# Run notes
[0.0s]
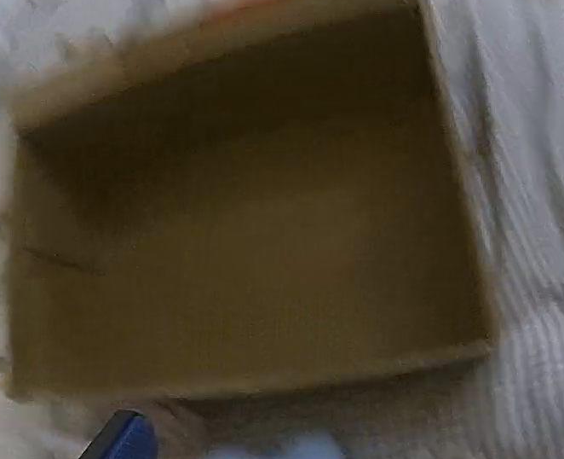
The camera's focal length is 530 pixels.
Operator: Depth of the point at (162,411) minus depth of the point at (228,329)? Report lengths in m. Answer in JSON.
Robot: {"estimate_m": -0.060}
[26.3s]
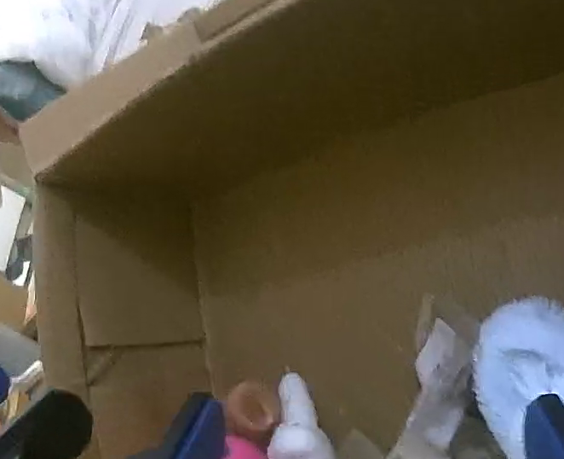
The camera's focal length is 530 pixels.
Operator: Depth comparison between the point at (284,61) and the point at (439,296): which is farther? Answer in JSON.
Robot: {"estimate": "point at (439,296)"}
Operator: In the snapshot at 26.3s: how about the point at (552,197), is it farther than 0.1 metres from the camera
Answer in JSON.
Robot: {"estimate": true}
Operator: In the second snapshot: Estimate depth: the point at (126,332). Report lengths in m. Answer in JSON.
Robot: {"estimate_m": 0.258}
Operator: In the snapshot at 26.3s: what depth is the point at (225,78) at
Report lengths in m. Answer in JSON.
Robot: {"estimate_m": 0.180}
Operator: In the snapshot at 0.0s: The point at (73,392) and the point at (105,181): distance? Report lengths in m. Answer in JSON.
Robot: {"estimate_m": 0.174}
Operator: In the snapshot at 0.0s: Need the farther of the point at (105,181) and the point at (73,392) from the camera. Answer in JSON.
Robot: {"estimate": "point at (105,181)"}
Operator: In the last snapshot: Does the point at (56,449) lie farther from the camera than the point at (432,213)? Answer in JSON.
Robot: {"estimate": false}
